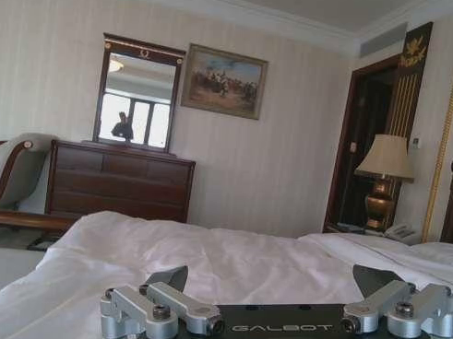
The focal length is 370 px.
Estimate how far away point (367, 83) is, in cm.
378.6
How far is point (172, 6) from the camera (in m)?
3.394
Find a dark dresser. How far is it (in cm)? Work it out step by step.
Pixel: (119, 181)
Edge pixels: (48, 177), (191, 185)
Apparent size = √((191 - 48)² + (185 - 177)²) = 143 px
Actual size ≈ 113.5 cm
Distance from the camera = focal length × actual size / apparent size = 370 × 113.5 / 143 = 293.7 cm
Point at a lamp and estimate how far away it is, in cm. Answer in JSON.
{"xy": [384, 179], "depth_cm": 273.5}
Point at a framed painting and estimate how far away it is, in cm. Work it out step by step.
Pixel: (224, 80)
Edge pixels: (184, 74), (262, 89)
Apparent size = √((262 - 184)² + (89 - 74)²) = 79 px
Actual size ≈ 78.5 cm
Distance from the camera = focal length × actual size / apparent size = 370 × 78.5 / 79 = 367.7 cm
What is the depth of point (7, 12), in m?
3.078
